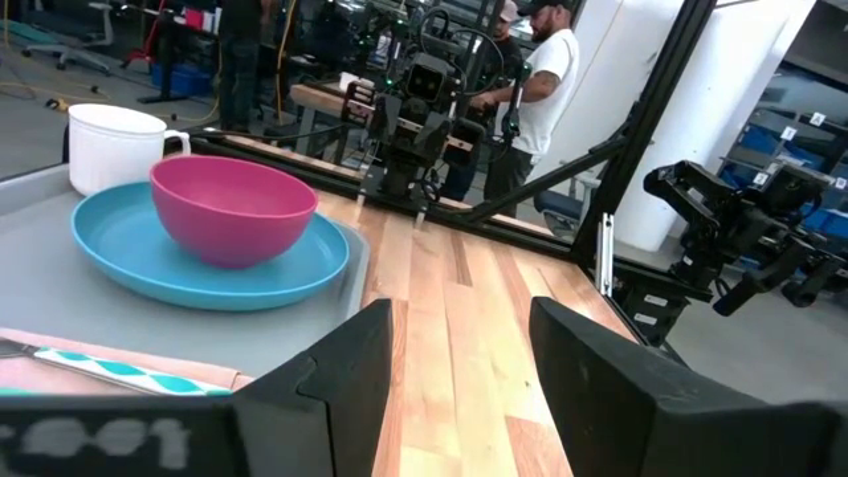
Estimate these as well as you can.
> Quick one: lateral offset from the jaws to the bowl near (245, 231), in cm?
About 17.3 centimeters left, I think.
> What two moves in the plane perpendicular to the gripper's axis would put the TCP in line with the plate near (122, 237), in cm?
Move the gripper 31.5 centimeters left and 8.4 centimeters down.
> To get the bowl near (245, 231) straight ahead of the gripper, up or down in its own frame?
In gripper coordinates, the vertical direction toward the bowl near (245, 231) is down.
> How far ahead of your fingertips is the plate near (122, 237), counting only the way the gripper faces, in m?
About 0.302 meters, forward only.
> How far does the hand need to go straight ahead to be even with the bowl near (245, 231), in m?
About 0.264 meters.
